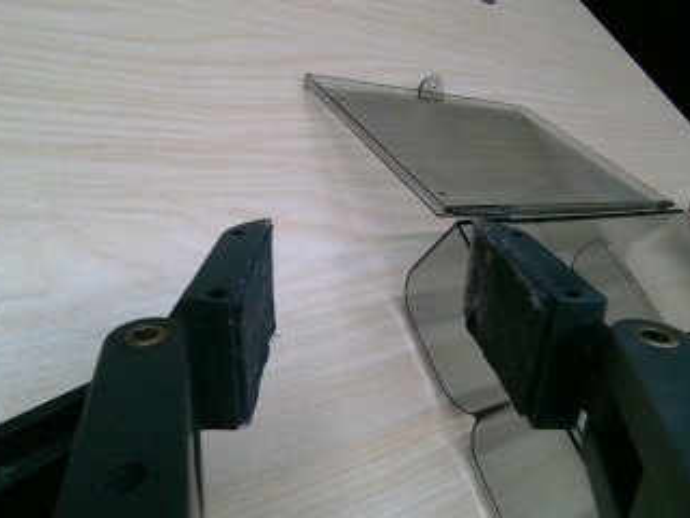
The point at (x=294, y=210) sits 19 cm from the camera.
Seen from the camera, the point at (x=305, y=152) lies further off than the point at (x=164, y=262) by about 6 cm.
A straight line from the point at (x=378, y=173) to the point at (x=294, y=210) would be 6 cm long.
The vector from the point at (x=164, y=262) to the point at (x=320, y=31) has a length of 19 cm.
Of the point at (x=320, y=31) and the point at (x=268, y=389), the more distant from the viewpoint is the point at (x=320, y=31).
The camera's distance to the point at (x=378, y=173) comes out to 23 cm.
Relative to the camera, the point at (x=313, y=430) sits at a depth of 15 cm.
